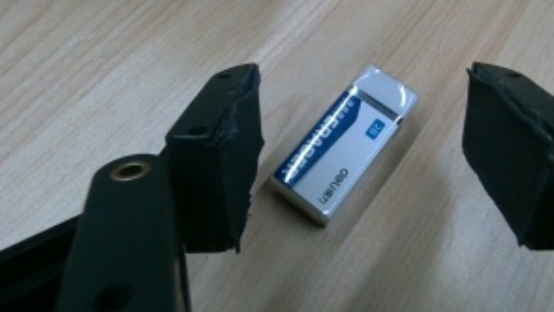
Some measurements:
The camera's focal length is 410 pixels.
Question: Do you have the blue-and-white sleeve in sight? Return a boolean.
Answer: true

